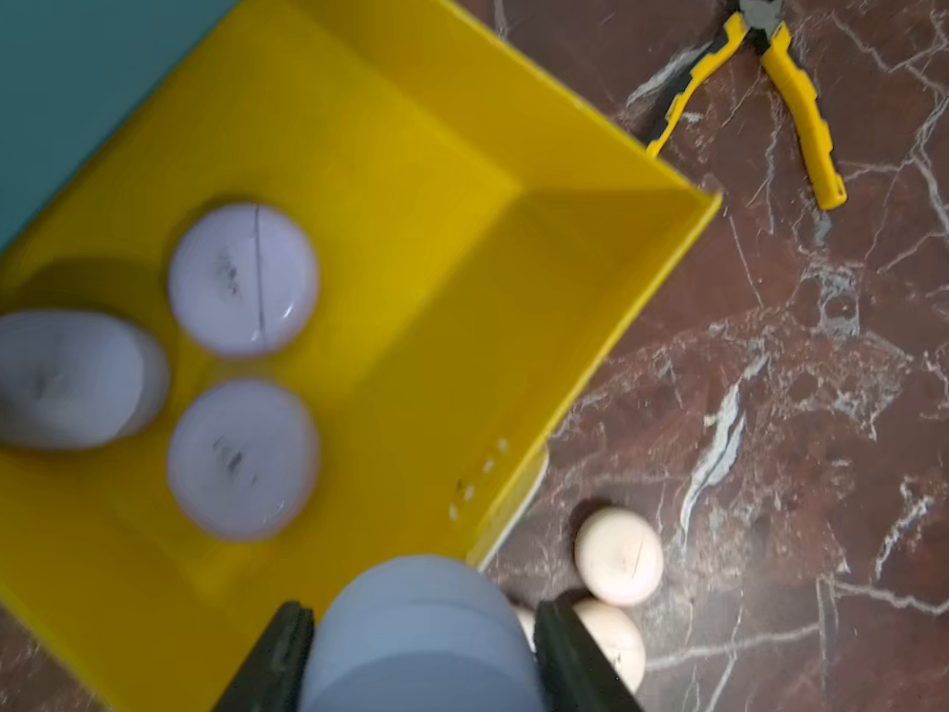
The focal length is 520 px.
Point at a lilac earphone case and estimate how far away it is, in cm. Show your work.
Location: (421, 676)
Endpoints: (304, 674), (540, 674)
Span in pixels = 540 - 304 = 236 px
Actual span ≈ 3.5 cm
Depth = focal length · actual span / span in pixels = 520 · 3.5 / 236 = 7.7 cm
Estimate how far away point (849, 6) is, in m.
0.373
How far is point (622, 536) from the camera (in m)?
0.300
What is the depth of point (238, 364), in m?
0.186
